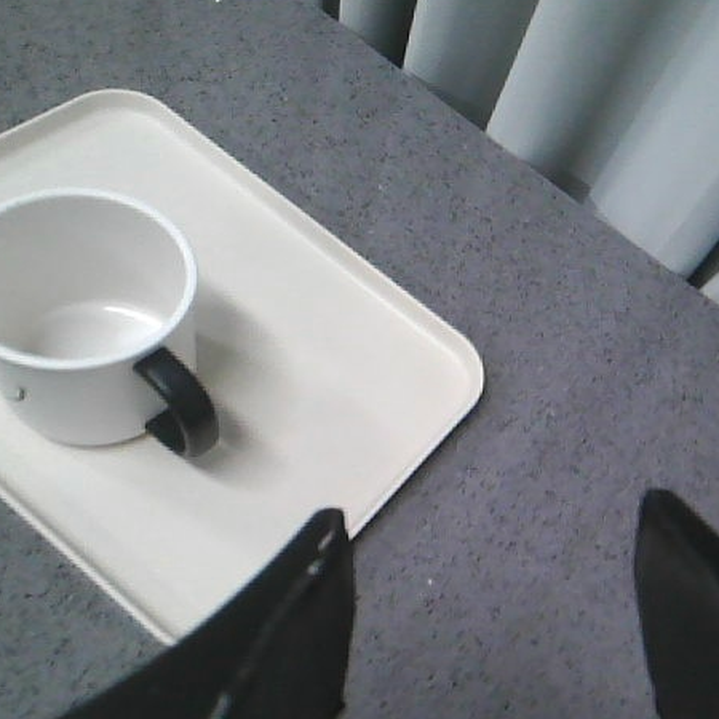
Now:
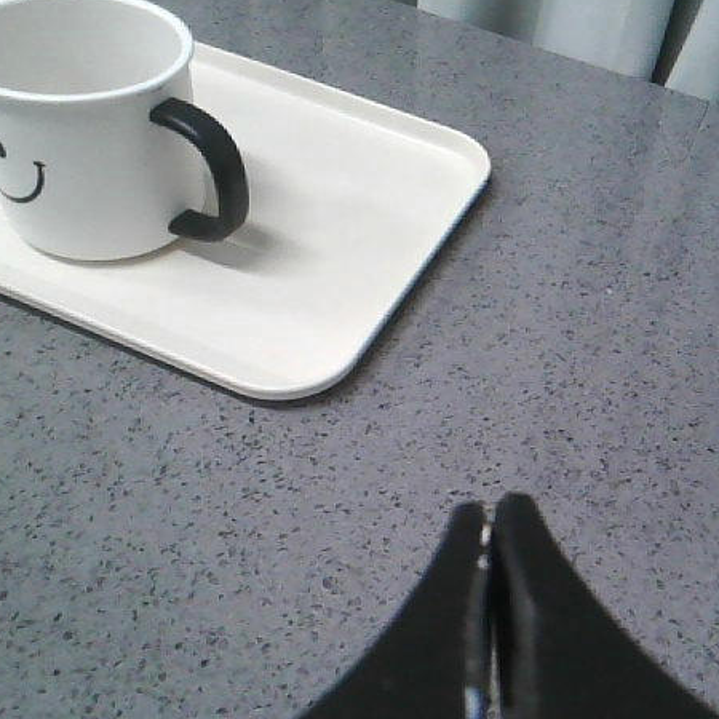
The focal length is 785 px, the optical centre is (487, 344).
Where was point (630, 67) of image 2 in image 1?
[674, 262]
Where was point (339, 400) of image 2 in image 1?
hidden
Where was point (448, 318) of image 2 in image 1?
[386, 568]
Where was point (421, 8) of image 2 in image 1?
[488, 134]
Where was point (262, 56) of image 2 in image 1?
[308, 179]
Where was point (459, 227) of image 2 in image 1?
[432, 450]
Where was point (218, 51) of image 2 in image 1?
[261, 181]
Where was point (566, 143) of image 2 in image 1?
[574, 353]
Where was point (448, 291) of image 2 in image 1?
[395, 534]
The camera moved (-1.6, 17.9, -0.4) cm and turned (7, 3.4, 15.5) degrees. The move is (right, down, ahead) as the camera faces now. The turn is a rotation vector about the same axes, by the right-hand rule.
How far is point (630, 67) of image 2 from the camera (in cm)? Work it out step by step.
In image 1: (674, 262)
Lens distortion: small
Without the rotation = (674, 262) rotated by (-7, -3.4, -15.5) degrees = (609, 318)
Parallax in y = 318 - 67 = 251 px
Pixels from centre = 318 - 344 = -26 px
Depth = (focal length * move down - pixels from centre * move ahead) / parallax = (785 * 17.9 - (-26) * (-0.4)) / 251 = (14051.5 - 10.4) / 251 = 14041.1 / 251 = 55.9 cm
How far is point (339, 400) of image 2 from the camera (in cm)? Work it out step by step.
In image 1: hidden, so can't triangulate
Estimated depth ≈ 32.7 cm
